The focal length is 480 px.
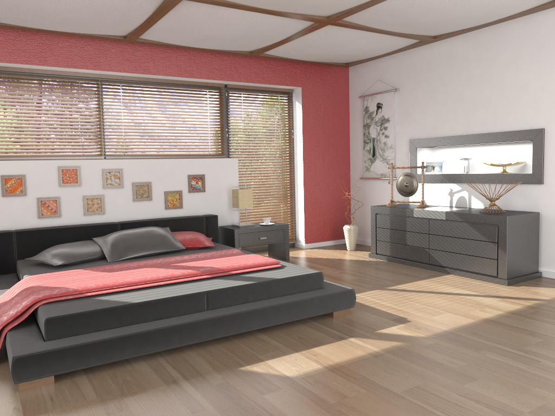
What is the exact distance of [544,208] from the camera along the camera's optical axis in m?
4.43

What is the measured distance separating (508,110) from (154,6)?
339 cm

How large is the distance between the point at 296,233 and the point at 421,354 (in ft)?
12.7

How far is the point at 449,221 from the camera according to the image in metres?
4.66

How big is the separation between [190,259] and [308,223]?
2670 millimetres

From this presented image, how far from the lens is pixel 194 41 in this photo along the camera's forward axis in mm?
4762

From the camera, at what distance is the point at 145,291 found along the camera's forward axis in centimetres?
306

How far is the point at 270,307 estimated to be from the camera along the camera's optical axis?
10.2 feet

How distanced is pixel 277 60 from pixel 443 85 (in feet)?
6.57

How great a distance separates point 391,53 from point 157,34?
8.72 feet

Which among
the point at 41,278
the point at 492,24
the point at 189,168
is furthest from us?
the point at 189,168

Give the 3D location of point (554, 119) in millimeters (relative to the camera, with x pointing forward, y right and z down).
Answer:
(4300, 2480, -793)

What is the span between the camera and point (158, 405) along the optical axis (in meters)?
2.20

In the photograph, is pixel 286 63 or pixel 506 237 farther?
pixel 286 63

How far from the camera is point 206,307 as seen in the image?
9.93 feet

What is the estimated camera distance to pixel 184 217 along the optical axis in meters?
5.16

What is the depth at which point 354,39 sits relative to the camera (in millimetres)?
4840

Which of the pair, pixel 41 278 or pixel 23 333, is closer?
pixel 23 333

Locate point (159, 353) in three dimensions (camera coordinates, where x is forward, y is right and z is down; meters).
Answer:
(2.82, -0.69, 0.86)

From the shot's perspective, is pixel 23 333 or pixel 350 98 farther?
pixel 350 98

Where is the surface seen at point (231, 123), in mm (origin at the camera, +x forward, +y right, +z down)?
(5871, -559, -1036)

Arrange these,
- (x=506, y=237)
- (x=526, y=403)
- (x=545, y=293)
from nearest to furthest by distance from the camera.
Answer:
(x=526, y=403) < (x=545, y=293) < (x=506, y=237)

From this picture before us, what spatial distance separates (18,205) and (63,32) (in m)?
1.65
